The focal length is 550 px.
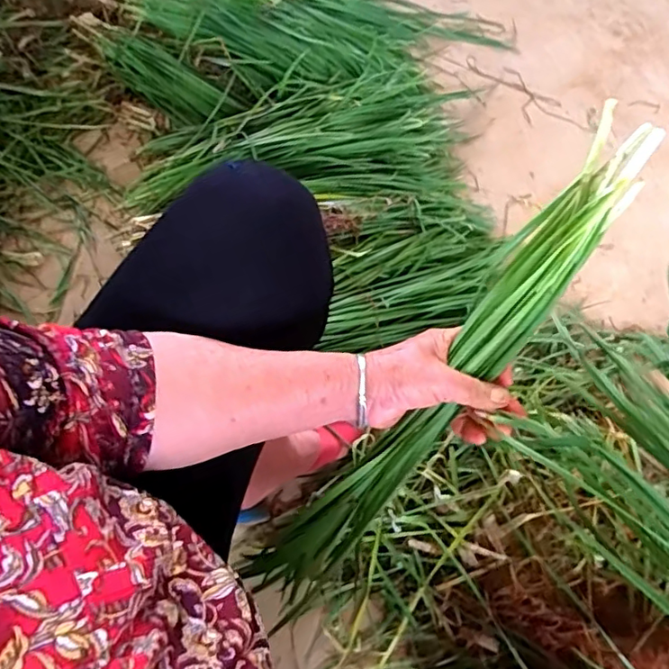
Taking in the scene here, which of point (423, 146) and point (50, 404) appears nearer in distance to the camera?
point (50, 404)

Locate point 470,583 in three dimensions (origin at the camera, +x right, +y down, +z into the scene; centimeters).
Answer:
(17.3, 31.6, 70.9)

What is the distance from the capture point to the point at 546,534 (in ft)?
2.300

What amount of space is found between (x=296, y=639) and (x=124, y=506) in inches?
19.54

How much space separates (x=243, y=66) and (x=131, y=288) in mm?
713

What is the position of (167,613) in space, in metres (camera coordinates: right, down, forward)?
(-0.094, 0.157, 0.323)

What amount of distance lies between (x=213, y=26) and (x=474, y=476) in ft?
2.971

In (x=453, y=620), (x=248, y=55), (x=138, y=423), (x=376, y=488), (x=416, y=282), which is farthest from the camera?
(x=248, y=55)

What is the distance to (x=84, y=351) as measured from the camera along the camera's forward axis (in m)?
0.373

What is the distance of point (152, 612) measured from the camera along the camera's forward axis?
0.317 m

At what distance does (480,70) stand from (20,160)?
0.933 meters

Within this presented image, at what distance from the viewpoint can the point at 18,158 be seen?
1037 millimetres

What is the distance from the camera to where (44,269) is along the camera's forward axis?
0.979 m

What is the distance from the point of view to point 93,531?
29.6cm

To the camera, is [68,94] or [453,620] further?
[68,94]

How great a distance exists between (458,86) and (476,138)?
0.142 metres

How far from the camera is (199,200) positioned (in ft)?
1.513

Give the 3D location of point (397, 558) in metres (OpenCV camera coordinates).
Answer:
(0.085, 0.300, 0.752)

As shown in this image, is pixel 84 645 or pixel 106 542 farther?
pixel 106 542

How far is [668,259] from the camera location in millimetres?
968

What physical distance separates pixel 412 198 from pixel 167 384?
2.133ft

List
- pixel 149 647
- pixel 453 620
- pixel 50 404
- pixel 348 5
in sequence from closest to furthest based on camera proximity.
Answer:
pixel 149 647 < pixel 50 404 < pixel 453 620 < pixel 348 5

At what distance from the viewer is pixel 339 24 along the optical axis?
1.064m
